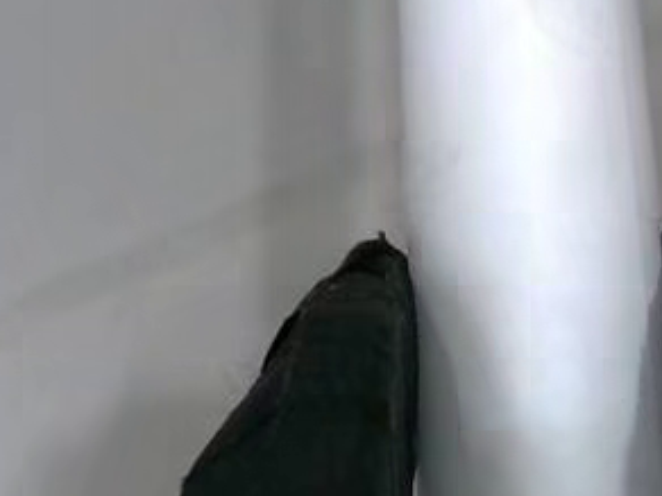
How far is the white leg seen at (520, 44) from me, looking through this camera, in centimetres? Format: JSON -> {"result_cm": 9.2}
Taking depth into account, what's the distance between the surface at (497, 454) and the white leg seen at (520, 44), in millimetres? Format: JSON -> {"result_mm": 41}
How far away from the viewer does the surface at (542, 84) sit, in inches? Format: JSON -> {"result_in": 3.6}
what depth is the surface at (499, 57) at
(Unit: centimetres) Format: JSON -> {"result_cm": 9.2}
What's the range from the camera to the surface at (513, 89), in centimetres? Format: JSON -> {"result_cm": 9.1}
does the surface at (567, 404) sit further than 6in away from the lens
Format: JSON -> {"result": false}
